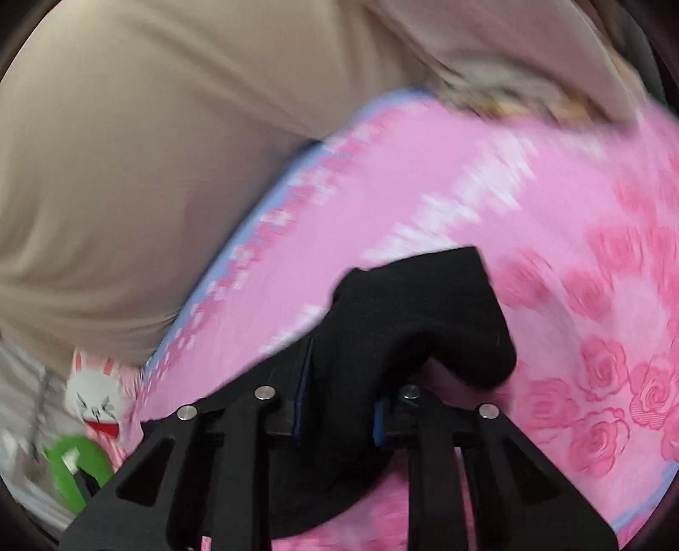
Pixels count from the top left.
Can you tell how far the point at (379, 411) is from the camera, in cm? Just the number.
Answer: 8
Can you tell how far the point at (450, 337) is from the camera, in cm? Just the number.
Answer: 10
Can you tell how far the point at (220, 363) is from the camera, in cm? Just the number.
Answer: 33
